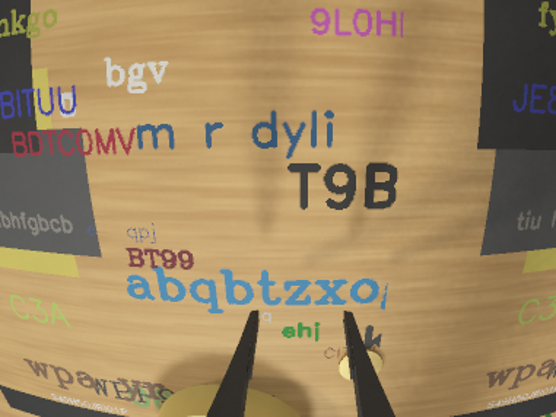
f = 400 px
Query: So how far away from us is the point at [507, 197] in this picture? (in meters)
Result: I'd say 0.166 meters.
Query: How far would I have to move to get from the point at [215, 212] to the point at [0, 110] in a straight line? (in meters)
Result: Roughly 0.121 meters in a straight line.
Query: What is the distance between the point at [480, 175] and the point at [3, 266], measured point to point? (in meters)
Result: About 0.257 meters apart.
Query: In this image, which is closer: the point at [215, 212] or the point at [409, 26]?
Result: The point at [409, 26] is closest.
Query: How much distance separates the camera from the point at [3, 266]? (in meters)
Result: Looks like 0.194 meters.
